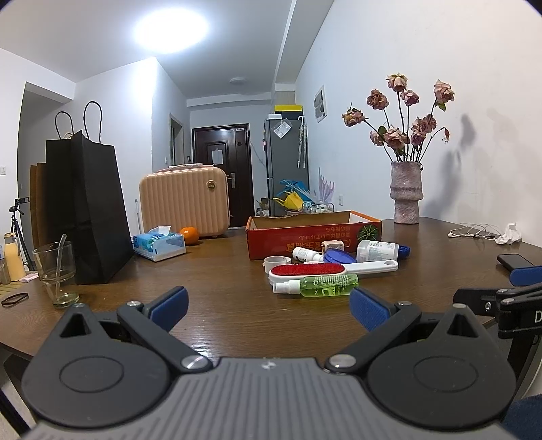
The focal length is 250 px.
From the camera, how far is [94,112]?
99.47 inches

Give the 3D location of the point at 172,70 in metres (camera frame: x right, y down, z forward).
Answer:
(-1.450, -2.319, 3.035)

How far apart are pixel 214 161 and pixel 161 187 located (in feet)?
14.372

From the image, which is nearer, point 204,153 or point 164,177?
point 164,177

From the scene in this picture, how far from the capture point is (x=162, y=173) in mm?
775

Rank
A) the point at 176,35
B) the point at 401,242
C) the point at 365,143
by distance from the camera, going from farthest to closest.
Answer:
the point at 176,35 → the point at 365,143 → the point at 401,242

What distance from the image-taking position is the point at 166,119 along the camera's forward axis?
3.249 meters

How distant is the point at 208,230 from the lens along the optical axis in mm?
824

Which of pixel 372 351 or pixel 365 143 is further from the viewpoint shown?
pixel 365 143

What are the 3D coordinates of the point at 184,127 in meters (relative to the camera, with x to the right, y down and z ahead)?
(-1.612, -1.865, 4.310)

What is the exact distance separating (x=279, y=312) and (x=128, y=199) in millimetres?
3042

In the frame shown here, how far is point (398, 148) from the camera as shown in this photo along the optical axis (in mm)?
723

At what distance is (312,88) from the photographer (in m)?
2.709

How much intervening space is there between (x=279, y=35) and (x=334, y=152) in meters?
1.708

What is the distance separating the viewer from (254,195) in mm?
5111

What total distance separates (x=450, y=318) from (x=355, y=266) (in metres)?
0.361

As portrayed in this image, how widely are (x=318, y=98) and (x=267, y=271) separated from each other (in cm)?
254.0

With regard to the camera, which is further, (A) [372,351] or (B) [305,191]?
(B) [305,191]

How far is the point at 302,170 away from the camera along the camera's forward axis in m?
3.381

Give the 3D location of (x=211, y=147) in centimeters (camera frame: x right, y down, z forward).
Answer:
(-117.6, -160.0, 487.2)

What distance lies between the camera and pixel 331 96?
212.9cm

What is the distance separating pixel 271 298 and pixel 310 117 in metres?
3.030

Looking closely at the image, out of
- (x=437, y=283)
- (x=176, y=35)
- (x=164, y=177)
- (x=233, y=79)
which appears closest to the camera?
(x=437, y=283)
